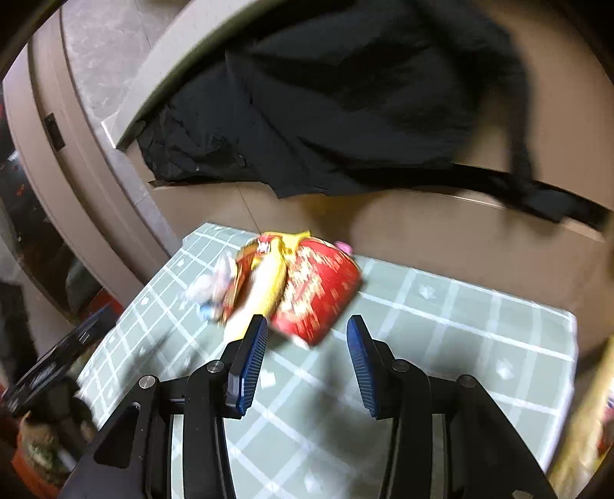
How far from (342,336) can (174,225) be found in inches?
25.51

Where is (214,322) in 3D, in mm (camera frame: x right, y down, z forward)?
(-111, 76, 268)

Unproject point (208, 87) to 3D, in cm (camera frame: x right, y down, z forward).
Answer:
(-10.5, -18.6, 18.9)

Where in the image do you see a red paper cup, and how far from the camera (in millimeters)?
(319, 292), 188 millimeters

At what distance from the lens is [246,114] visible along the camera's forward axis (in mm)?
176

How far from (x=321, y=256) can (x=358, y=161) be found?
85 mm

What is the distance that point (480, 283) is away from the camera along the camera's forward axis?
18.7 centimetres

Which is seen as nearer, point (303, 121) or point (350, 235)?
point (303, 121)

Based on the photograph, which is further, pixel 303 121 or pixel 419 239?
pixel 419 239

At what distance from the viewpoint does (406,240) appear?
8.58 inches

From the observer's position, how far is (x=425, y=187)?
0.17 meters

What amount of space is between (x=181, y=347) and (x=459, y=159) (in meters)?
0.34

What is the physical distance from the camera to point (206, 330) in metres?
0.26

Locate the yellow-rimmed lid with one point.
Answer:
(265, 292)

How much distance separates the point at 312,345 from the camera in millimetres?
211

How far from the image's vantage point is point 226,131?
21.9 centimetres

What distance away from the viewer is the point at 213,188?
0.37 metres

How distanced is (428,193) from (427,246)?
58 mm

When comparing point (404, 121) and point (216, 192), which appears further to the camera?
point (216, 192)
